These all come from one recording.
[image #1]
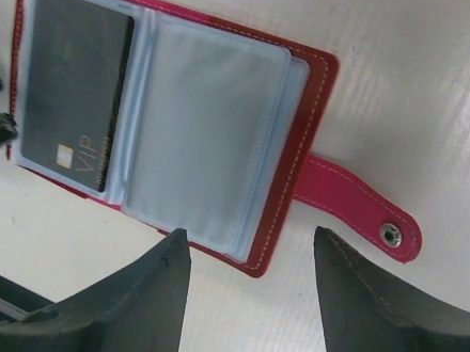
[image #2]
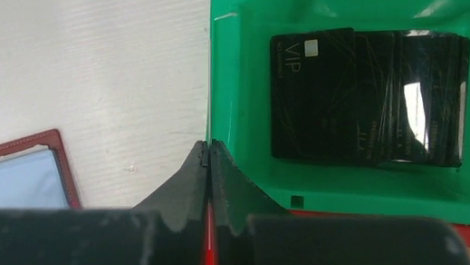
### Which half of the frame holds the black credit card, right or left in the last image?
Right

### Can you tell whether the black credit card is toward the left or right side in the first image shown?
Left

